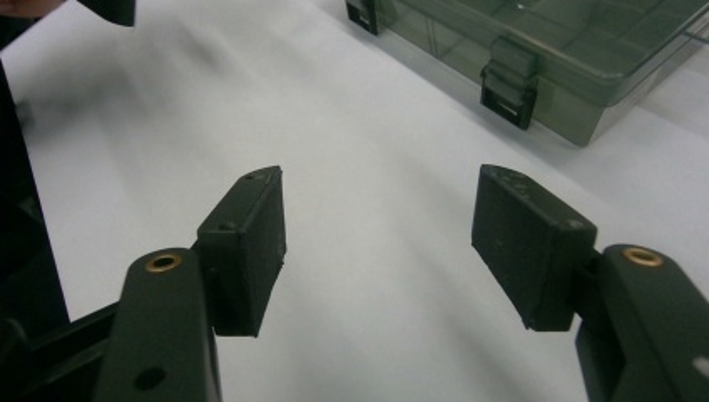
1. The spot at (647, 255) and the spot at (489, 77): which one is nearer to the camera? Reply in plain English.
Of the spot at (489, 77) and the spot at (647, 255), the one nearer the lens is the spot at (647, 255).
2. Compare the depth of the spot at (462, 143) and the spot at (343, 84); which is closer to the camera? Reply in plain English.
From the camera's viewpoint, the closer of the spot at (462, 143) and the spot at (343, 84) is the spot at (462, 143).
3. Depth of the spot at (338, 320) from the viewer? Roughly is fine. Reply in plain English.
The camera sees the spot at (338, 320) at a depth of 16 cm.
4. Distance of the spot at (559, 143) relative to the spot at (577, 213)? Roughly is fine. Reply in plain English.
Taking depth into account, the spot at (577, 213) and the spot at (559, 143) are 11 cm apart.
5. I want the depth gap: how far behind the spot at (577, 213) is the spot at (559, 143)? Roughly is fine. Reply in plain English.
Relative to the spot at (577, 213), the spot at (559, 143) is further back by 9 cm.
